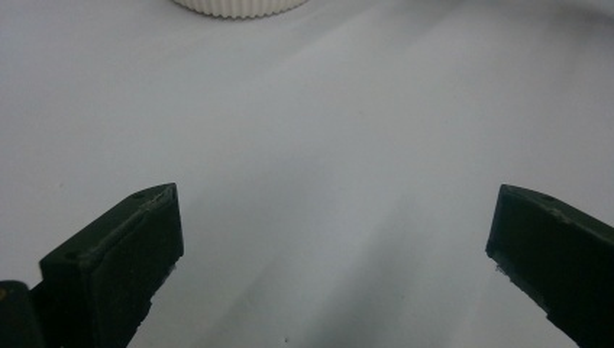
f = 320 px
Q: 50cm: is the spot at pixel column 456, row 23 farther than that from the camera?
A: no
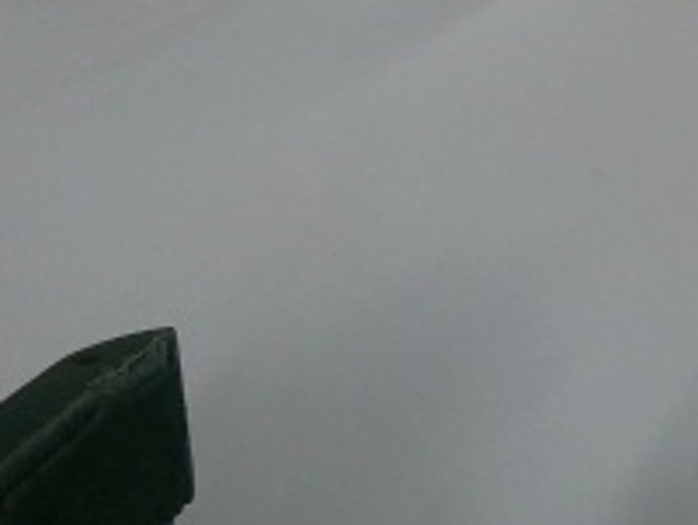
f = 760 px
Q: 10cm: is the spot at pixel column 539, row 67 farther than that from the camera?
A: yes
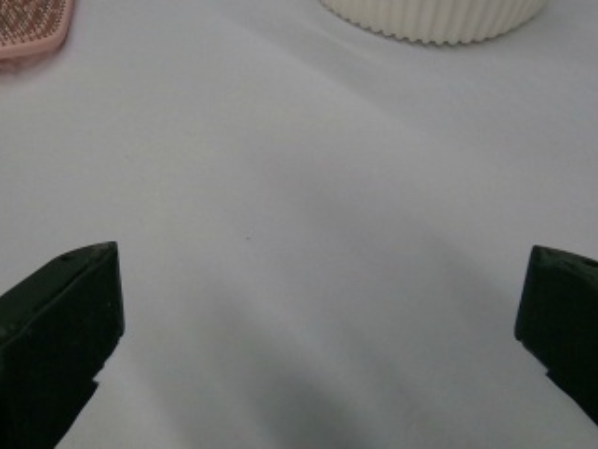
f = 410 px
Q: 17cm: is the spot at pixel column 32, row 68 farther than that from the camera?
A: yes
